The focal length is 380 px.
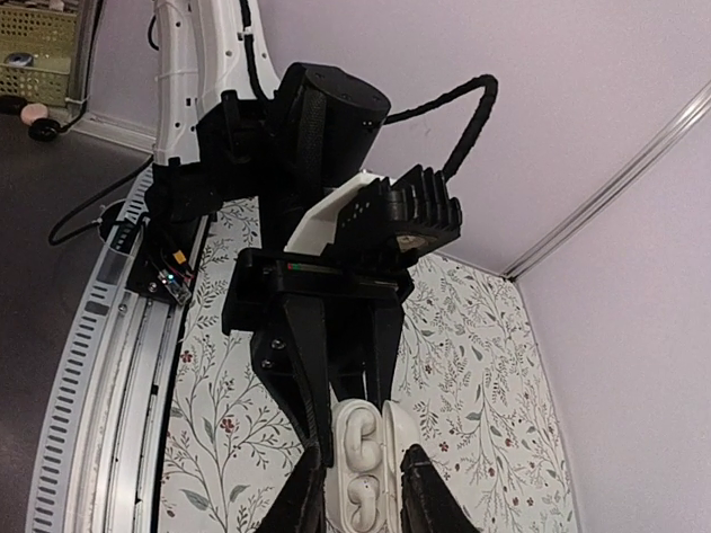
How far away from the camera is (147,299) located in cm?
42.3

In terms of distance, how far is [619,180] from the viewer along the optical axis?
69.2 cm

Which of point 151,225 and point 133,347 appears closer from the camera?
point 133,347

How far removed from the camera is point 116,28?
425 mm

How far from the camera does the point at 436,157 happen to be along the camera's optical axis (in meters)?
0.670

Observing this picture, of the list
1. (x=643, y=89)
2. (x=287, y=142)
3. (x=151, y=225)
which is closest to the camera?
(x=287, y=142)

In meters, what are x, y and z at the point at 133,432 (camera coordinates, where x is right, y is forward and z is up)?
(-0.231, 0.329, -0.173)

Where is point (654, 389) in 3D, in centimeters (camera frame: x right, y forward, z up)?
(54.2, 52.8, -22.5)

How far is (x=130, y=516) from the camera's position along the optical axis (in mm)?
276

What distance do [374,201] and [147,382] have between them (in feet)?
1.190

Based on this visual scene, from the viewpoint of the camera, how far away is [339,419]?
0.156m

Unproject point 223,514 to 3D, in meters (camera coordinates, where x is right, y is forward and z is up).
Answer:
(-0.137, 0.327, -0.258)

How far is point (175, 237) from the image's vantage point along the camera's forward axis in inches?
17.52

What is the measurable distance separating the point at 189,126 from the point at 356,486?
362mm

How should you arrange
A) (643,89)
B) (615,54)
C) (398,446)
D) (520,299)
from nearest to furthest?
(398,446), (615,54), (643,89), (520,299)

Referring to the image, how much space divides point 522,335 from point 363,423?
2.380 feet

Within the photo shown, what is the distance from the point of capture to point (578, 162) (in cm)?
67.8

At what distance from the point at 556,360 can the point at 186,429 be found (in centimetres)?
73.4

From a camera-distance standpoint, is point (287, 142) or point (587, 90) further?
point (587, 90)

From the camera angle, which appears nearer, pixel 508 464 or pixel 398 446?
pixel 398 446

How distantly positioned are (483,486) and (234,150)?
0.562 meters

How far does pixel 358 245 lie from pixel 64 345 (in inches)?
15.11

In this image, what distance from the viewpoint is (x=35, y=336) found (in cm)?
31.9
